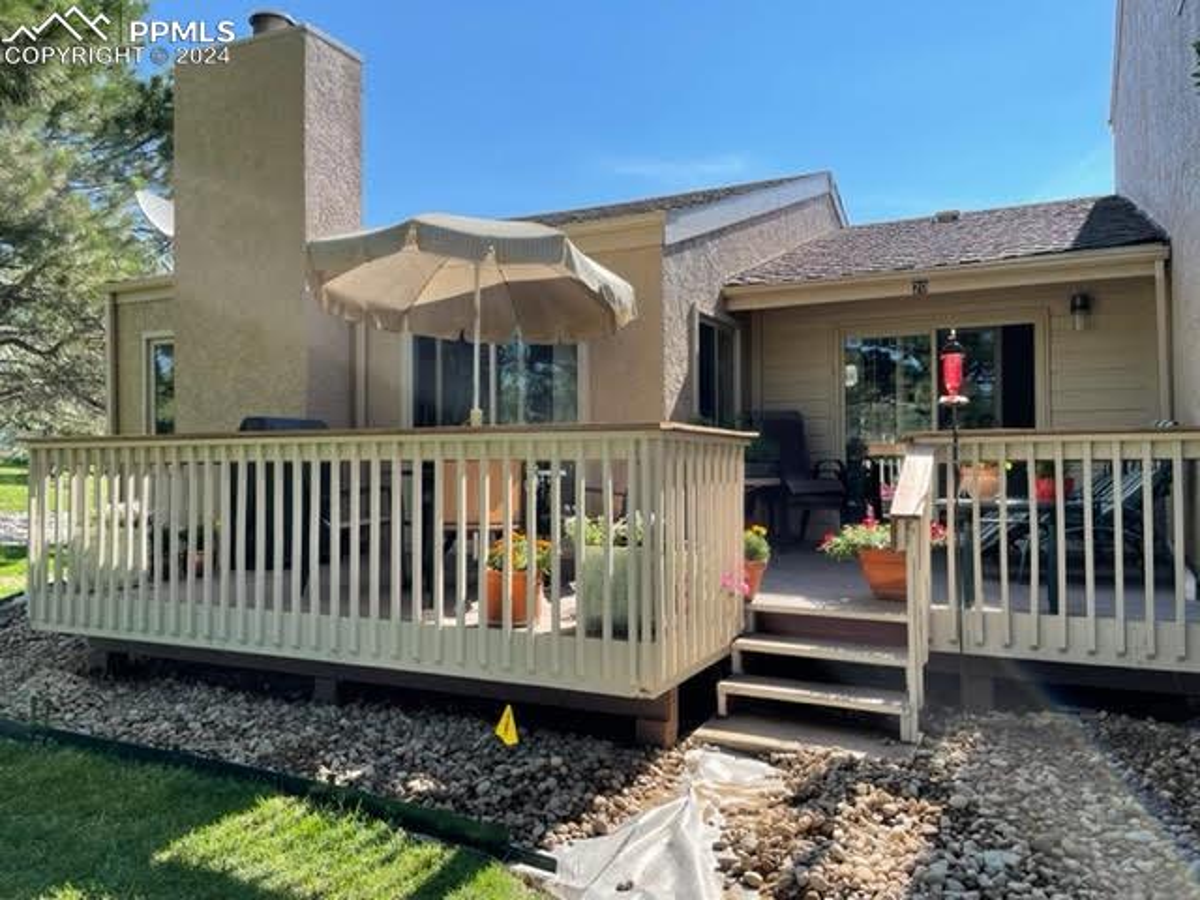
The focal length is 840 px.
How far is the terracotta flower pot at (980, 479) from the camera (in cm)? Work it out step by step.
Edge pixels: (959, 482), (1001, 482)
True span ≈ 33.5 cm
Span in pixels = 1001 - 959 = 42 px
Depth = focal length · true span / span in pixels = 840 · 33.5 / 42 = 670.0 cm
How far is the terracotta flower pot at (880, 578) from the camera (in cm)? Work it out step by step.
Edge pixels: (884, 548), (884, 600)
True span ≈ 30.5 cm
Span in pixels = 600 - 548 = 52 px
Depth = focal length · true span / span in pixels = 840 · 30.5 / 52 = 492.7 cm
